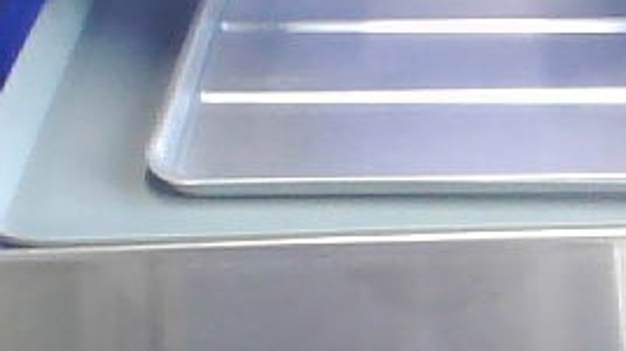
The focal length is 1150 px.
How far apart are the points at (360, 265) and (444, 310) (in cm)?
3.1
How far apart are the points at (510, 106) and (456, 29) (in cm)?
5.0
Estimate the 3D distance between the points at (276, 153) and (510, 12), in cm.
10.8
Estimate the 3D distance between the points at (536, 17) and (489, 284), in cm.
12.3
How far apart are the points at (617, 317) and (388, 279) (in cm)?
6.9
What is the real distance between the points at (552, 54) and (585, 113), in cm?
3.4
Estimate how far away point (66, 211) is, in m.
0.37
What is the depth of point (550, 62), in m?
0.40
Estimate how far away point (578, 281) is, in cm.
33.2
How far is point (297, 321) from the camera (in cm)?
34.1
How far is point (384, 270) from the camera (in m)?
0.33
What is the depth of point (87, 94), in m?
0.43
